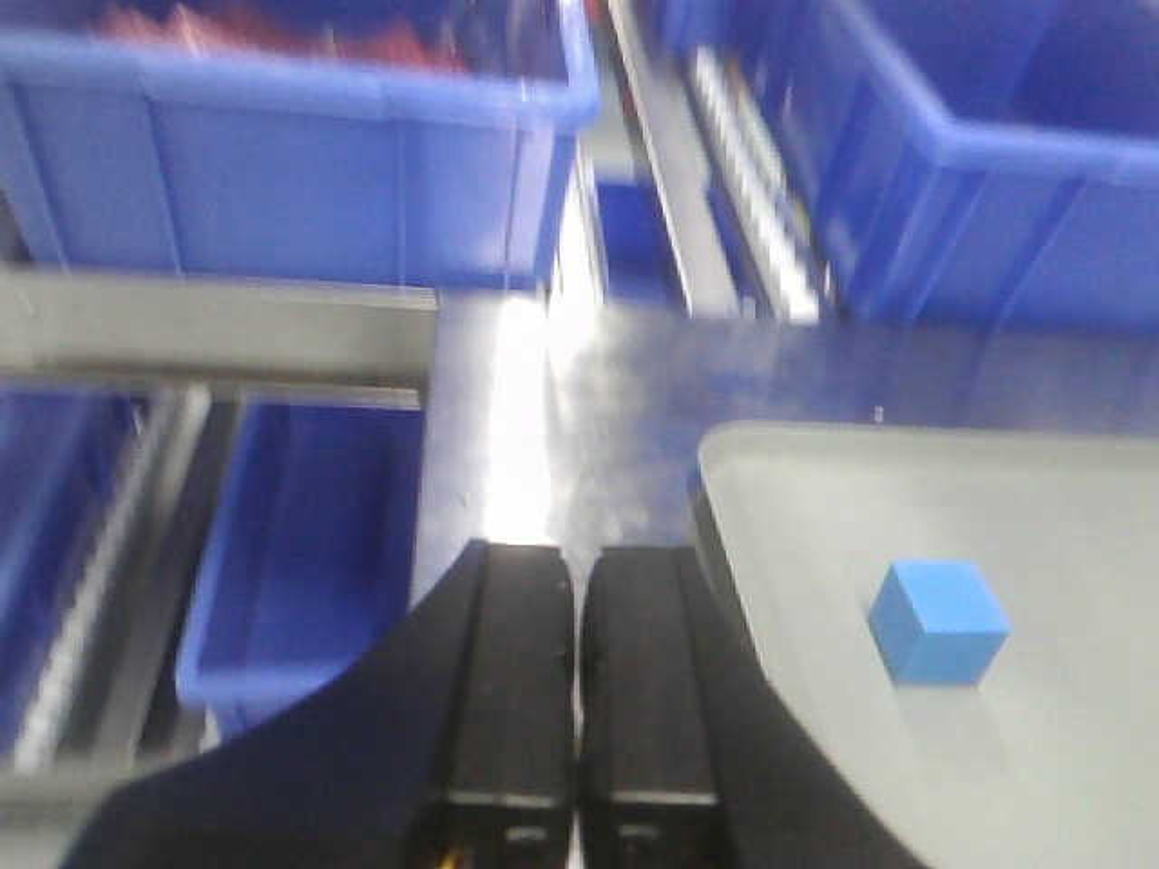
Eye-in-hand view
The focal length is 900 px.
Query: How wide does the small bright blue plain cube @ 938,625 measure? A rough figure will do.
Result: Maybe 5 cm.
